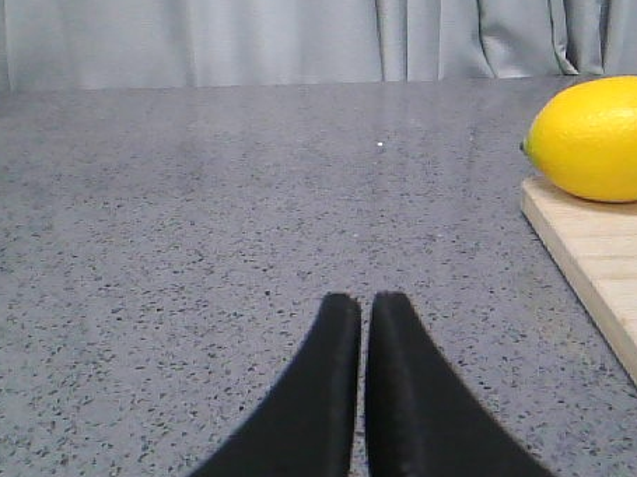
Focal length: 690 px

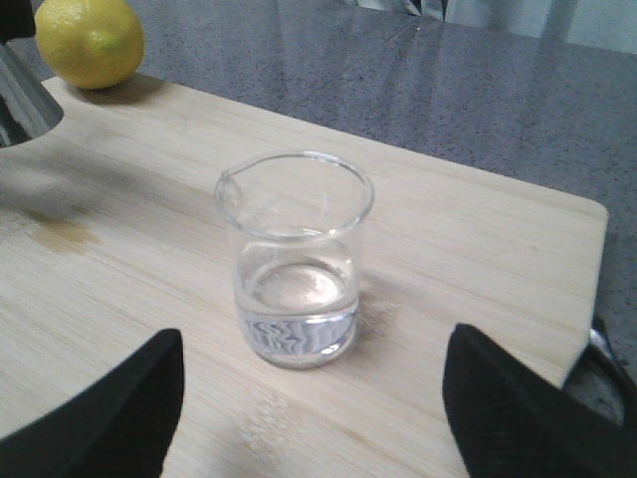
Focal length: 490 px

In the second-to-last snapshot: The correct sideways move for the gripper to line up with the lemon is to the right.
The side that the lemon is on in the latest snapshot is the left.
